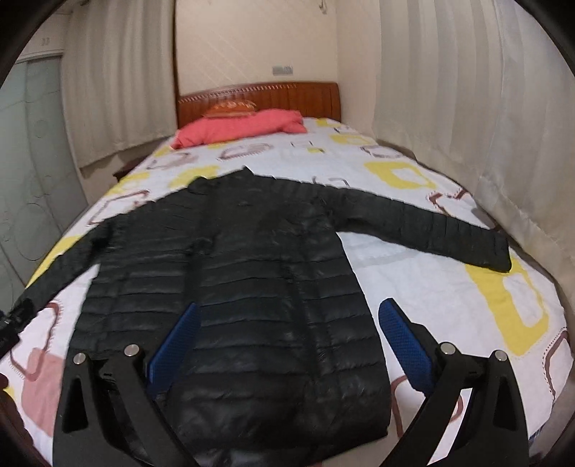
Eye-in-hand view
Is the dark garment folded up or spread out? It is spread out flat with its sleeves stretched to the sides.
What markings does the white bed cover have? Yellow and reddish-brown printed shapes
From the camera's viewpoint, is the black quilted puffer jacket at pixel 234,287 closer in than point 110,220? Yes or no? Yes.
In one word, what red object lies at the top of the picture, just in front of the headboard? Pillow
